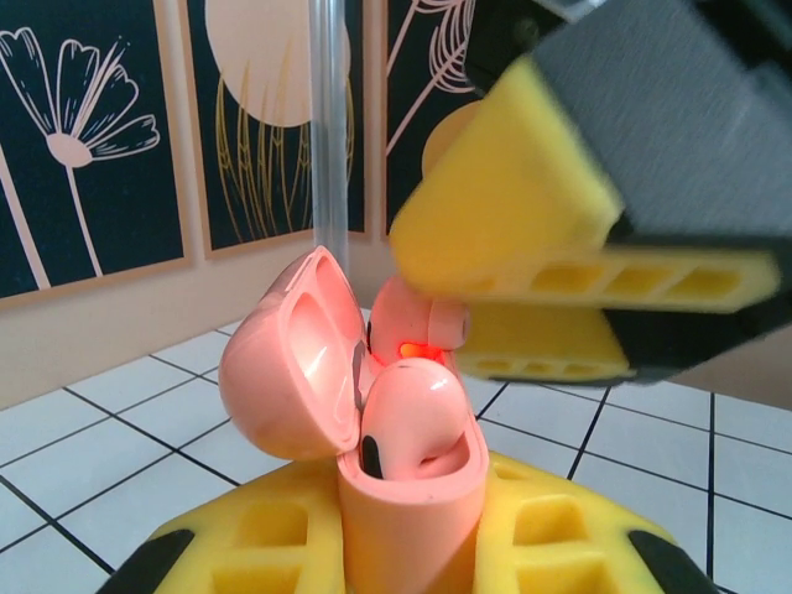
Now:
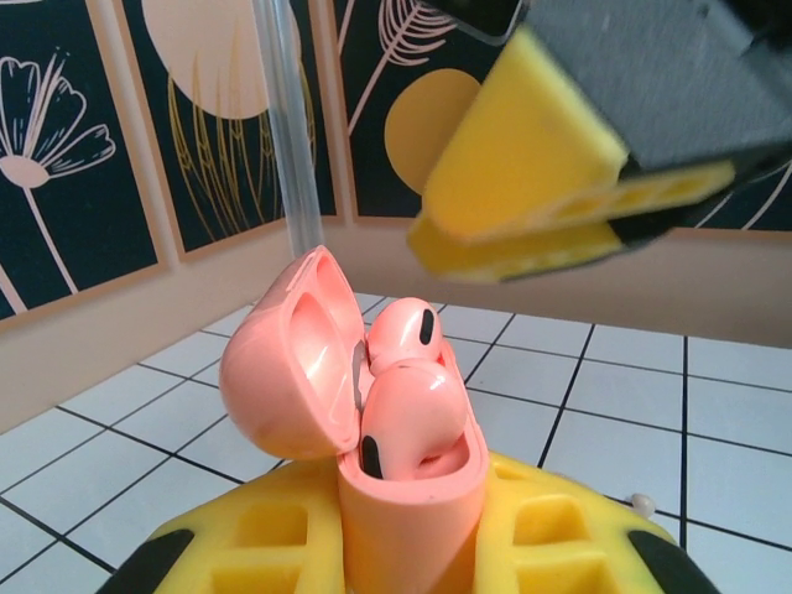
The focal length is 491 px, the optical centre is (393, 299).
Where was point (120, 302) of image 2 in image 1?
[142, 291]
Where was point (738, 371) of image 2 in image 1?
[768, 435]
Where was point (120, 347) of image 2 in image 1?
[135, 336]
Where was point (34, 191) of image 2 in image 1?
[75, 170]
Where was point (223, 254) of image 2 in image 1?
[248, 257]
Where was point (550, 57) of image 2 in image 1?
moved
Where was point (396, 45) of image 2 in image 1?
[445, 71]
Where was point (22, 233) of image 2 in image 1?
[58, 210]
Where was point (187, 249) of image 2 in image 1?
[214, 247]
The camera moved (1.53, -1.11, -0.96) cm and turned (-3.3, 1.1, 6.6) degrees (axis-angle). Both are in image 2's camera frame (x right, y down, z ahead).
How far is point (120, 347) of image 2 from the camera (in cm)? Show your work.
Match in image 1: (135, 336)
Lens distortion: small
Without the rotation = (135, 336) rotated by (3.3, -1.1, -6.6) degrees = (128, 338)
Shift in y = 338 − 347 = -9 px, too small to triangulate
Depth ≈ 59.7 cm
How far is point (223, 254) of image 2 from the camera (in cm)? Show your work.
Match in image 1: (248, 257)
Lens distortion: small
Without the rotation = (248, 257) rotated by (3.3, -1.1, -6.6) degrees = (231, 246)
Shift in x = 231 − 223 = 8 px, too small to triangulate
Depth ≈ 72.3 cm
